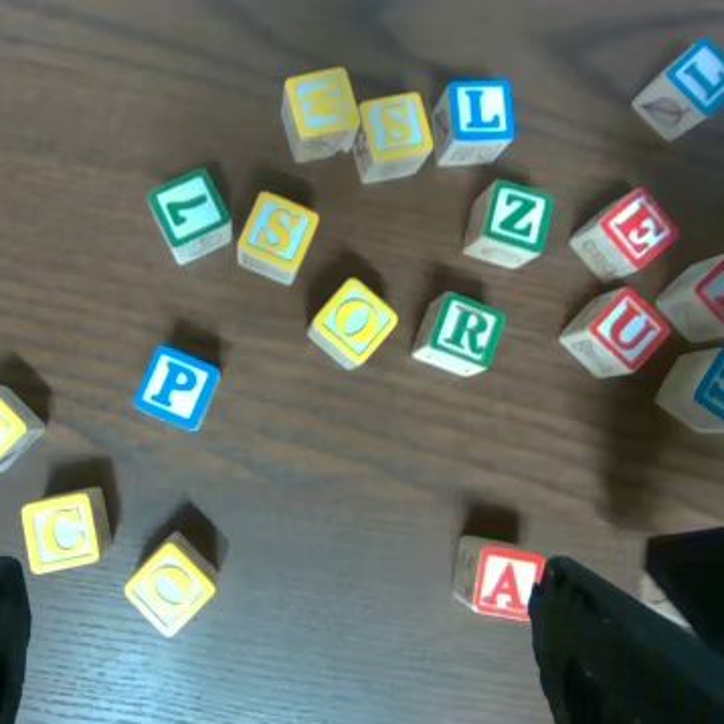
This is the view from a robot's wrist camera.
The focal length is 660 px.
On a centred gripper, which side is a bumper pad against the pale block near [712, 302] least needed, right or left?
left
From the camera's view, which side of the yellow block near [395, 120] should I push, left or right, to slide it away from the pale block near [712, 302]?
right
